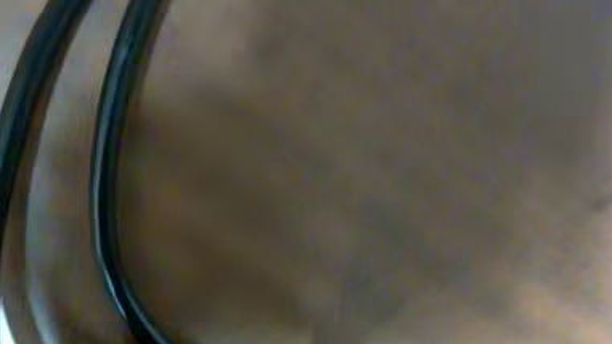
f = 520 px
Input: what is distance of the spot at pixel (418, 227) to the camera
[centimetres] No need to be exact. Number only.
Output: 10
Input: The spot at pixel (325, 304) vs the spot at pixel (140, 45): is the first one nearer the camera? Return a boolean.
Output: False
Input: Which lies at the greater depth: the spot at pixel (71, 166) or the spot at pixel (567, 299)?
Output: spot at pixel (567, 299)
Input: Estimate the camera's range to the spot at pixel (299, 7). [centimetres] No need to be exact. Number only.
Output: 9
